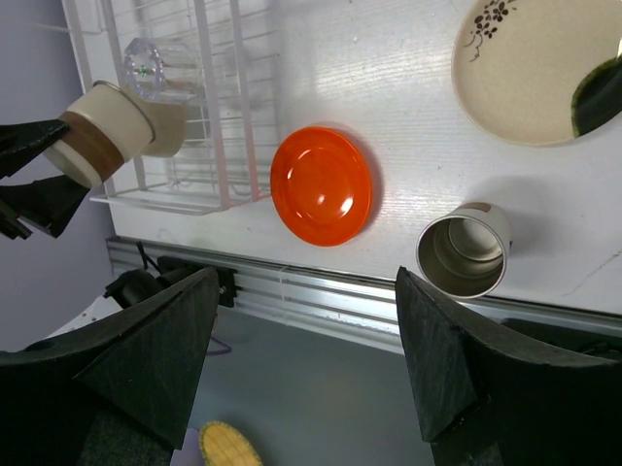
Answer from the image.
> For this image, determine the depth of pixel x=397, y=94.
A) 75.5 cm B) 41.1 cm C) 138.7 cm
B
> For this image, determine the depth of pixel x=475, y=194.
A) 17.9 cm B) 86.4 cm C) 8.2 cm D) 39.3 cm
D
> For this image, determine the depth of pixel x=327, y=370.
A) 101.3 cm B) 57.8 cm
B
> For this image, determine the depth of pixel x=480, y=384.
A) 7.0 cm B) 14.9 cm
A
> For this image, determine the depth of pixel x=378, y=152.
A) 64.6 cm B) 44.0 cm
B
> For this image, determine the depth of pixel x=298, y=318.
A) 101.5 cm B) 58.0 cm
B
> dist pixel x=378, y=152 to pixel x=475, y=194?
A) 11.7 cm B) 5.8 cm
A
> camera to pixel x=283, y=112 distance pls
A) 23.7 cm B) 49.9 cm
B
